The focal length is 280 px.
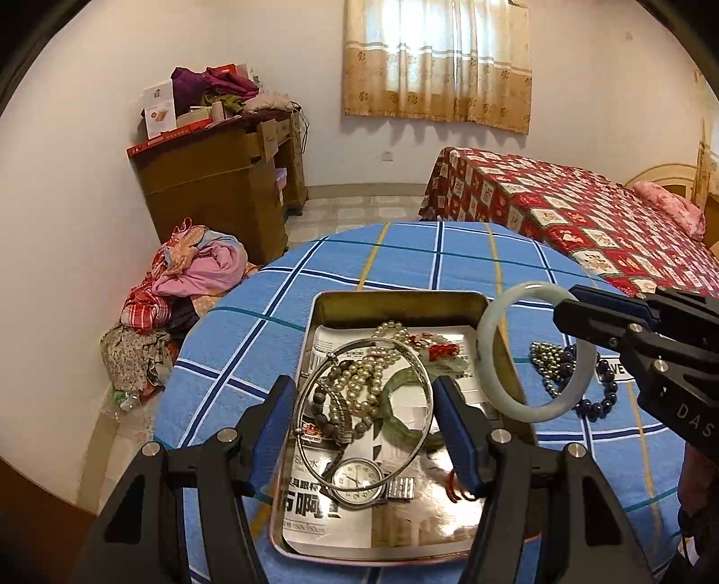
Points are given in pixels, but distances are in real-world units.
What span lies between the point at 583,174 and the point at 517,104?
0.905m

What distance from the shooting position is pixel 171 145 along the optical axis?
0.768 metres

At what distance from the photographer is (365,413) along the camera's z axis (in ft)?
0.620

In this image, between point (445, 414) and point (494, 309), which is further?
point (494, 309)

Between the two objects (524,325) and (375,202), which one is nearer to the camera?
(524,325)

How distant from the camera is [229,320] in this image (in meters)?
0.257

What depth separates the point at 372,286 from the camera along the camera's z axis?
11.77 inches

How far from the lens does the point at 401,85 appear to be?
1.461 metres

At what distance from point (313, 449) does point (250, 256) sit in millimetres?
1181

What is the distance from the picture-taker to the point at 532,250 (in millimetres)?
343

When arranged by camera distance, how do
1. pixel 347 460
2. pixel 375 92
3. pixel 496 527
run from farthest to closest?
pixel 375 92 > pixel 347 460 > pixel 496 527

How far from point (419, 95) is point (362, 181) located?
2.801ft

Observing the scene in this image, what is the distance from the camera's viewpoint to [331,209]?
6.425 feet

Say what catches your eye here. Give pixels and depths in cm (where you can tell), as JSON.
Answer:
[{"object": "red cover", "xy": [583, 211], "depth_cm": 54.3}, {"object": "watch", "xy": [357, 480], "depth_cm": 15.1}, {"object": "thin silver bangle", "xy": [310, 395]}, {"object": "wooden desk", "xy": [215, 189], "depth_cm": 93.7}, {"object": "open metal tin", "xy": [396, 301], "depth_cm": 23.9}, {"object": "small-bead bracelet", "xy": [546, 360]}]

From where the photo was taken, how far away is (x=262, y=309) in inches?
10.58

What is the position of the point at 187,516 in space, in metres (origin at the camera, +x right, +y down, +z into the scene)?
(-0.118, 0.139, 0.117)

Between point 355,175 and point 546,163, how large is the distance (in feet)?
4.740

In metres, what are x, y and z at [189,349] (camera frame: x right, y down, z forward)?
(-0.167, 0.039, 0.229)
